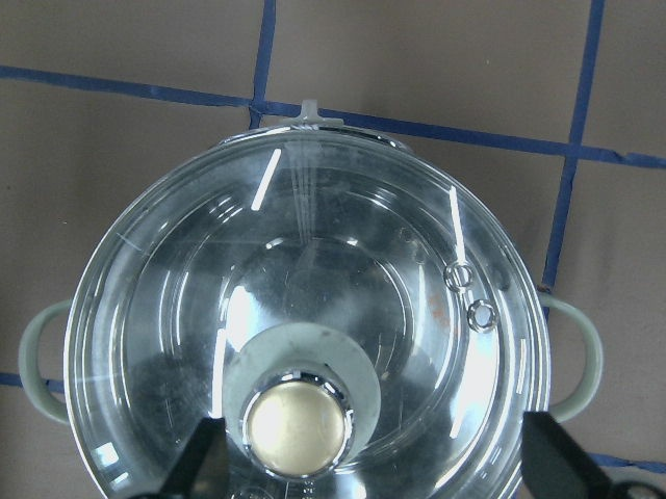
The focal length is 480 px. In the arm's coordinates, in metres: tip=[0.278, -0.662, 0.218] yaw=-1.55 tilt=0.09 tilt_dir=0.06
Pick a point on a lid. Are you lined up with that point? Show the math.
Lid: at (306, 288)
Going straight down, the gripper lands at: (364, 386)
Gap right in the picture ≈ -0.029 m
Gap up in the picture ≈ 0.032 m
Picture right, in the arm's axes = (cos(yaw), sin(yaw)) = (cos(-1.55), sin(-1.55)) = (0.021, -1.000)
Picture up, in the arm's axes = (-sin(yaw), cos(yaw)) = (1.000, 0.021)
Move = gap right × picture right + gap up × picture up = -0.029 × (0.021, -1.000) + 0.032 × (1.000, 0.021) = (0.031, 0.030) m
New position = tip + move = (0.278, -0.662) + (0.031, 0.030) = (0.309, -0.632) m
Distance to move = √(0.031² + 0.030²) = 0.043 m
Lined up (within 0.02 m)? 0.043 ≥ 0.02, so no
